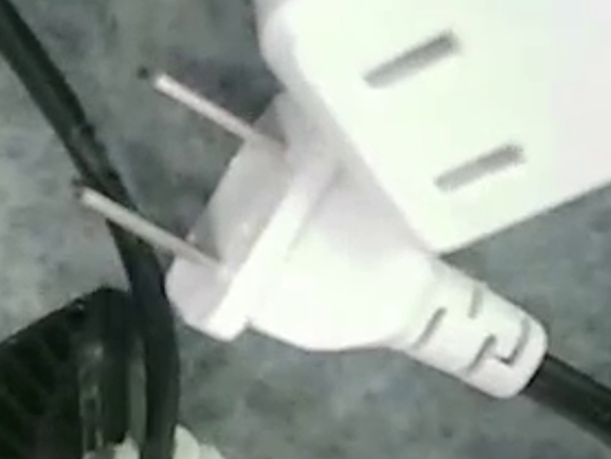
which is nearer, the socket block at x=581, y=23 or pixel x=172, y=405 The socket block at x=581, y=23 is the nearer one.
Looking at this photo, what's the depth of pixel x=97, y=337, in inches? The depth is 4 in.
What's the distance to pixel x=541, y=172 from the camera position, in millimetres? About 83 mm from the camera.
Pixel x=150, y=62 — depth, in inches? Depth: 4 in.
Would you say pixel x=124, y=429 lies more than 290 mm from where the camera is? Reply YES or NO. NO
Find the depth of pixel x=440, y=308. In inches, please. 4 in, roughly.
